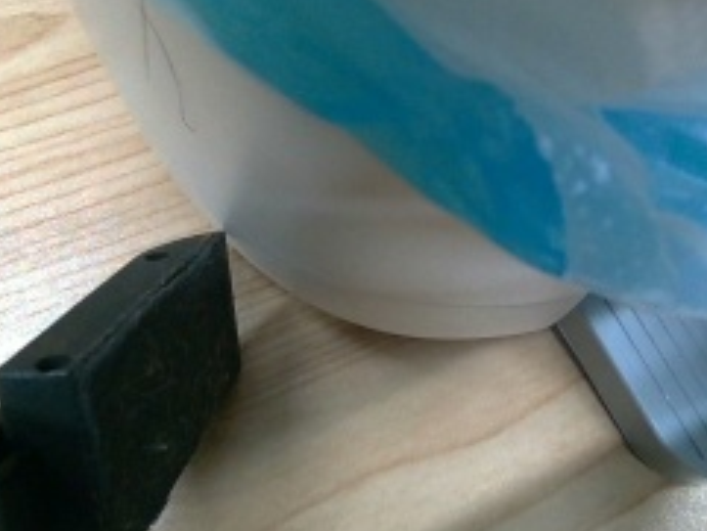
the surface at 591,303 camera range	4.0 in.
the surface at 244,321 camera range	4.4 in.
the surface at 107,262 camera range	4.6 in.
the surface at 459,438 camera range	4.0 in.
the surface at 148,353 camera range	2.9 in.
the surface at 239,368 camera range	4.2 in.
